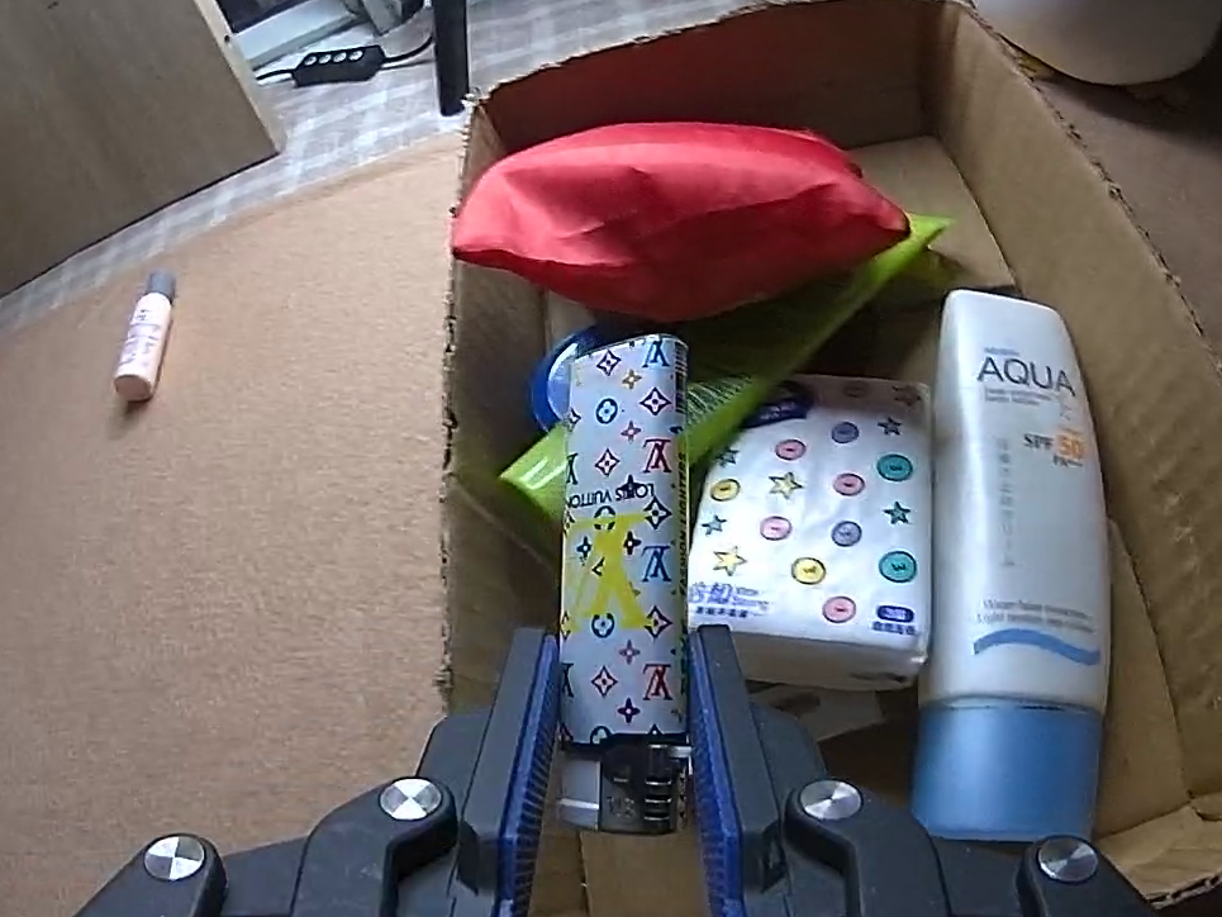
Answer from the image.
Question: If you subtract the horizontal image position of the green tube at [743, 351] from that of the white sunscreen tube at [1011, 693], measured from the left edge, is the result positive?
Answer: Yes

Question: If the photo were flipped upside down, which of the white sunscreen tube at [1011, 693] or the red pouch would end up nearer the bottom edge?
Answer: The red pouch

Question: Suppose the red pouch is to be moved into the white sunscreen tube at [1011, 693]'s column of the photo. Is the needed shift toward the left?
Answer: No

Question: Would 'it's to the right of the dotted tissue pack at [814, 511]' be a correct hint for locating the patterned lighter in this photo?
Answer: No

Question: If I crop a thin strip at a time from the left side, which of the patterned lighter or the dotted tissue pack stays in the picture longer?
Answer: The dotted tissue pack

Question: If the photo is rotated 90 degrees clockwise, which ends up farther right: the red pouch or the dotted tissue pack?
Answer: The red pouch

